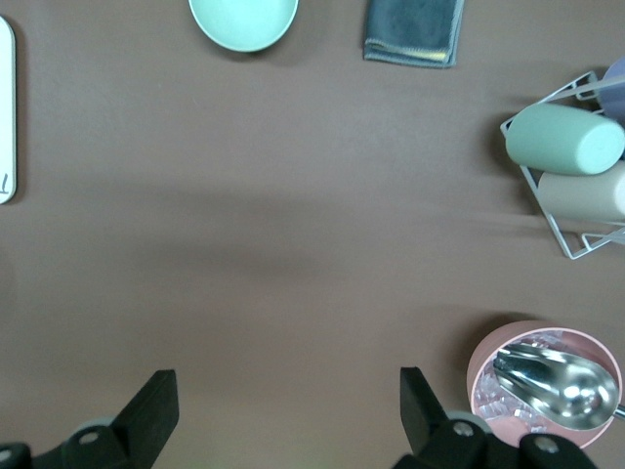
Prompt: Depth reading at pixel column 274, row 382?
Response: 61.0cm

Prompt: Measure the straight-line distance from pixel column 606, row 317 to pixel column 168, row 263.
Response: 67.6cm

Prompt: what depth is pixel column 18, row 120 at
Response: 54.3cm

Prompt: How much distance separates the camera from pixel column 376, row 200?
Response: 54.9cm

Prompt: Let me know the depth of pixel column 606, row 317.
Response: 57.2cm

